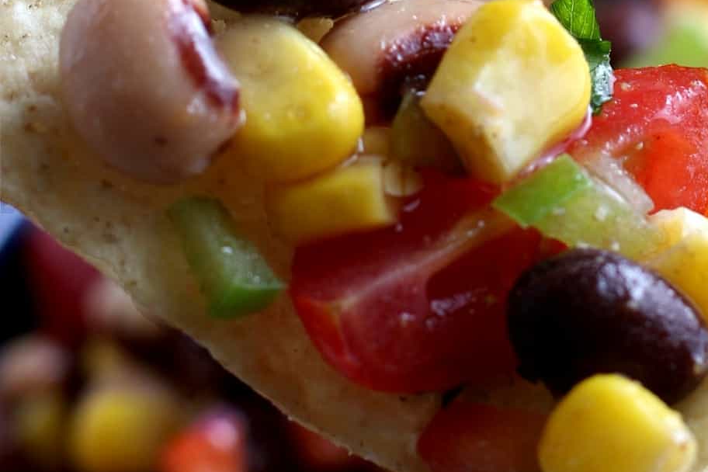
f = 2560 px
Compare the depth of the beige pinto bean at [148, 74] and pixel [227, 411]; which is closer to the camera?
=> beige pinto bean at [148, 74]
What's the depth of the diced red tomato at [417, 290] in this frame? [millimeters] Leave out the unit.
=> 138
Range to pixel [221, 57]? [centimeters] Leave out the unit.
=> 13.6
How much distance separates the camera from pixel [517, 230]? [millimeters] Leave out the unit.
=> 140
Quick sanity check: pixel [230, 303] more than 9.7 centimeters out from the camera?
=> Yes
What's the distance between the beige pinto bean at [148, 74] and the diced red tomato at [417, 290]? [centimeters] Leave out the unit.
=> 1.9
